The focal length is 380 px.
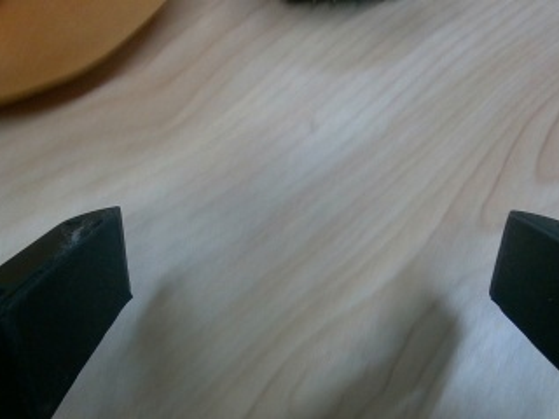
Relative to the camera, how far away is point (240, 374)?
0.098 m

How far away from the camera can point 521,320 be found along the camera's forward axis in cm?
8.2

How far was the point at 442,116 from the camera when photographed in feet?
0.442

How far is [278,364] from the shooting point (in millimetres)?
100

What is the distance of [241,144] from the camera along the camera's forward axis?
12.7 cm

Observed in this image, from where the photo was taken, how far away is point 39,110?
0.427ft

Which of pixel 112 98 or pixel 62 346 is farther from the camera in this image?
pixel 112 98

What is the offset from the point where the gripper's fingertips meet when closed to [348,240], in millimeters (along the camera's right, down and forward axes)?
(13, 2, 1)

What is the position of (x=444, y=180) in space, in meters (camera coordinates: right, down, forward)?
(0.054, -0.009, 0.124)

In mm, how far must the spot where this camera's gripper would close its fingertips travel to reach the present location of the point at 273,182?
21

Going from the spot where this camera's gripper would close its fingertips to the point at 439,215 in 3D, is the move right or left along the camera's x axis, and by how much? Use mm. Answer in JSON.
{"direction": "right", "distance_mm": 42}

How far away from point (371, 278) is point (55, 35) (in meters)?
0.147

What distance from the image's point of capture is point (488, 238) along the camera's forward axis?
0.116 m

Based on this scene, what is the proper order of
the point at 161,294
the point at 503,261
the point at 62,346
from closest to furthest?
1. the point at 62,346
2. the point at 503,261
3. the point at 161,294

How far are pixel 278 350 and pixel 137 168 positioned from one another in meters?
0.072

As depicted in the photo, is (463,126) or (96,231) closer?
(96,231)

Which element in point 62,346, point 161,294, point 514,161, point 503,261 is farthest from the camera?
point 514,161

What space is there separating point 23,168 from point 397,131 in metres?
0.125

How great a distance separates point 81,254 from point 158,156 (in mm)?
59

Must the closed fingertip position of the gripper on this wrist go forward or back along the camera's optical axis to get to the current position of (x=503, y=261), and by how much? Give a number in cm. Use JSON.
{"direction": "back", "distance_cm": 2.8}

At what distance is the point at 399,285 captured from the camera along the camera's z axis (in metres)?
0.109

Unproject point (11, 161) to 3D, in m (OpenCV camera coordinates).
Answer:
(-0.087, -0.016, 0.121)

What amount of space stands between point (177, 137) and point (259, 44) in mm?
51

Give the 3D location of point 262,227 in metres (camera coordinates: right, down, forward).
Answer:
(-0.005, 0.006, 0.115)

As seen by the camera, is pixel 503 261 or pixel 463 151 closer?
pixel 503 261

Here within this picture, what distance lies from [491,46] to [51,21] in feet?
0.572

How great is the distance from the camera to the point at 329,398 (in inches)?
3.82
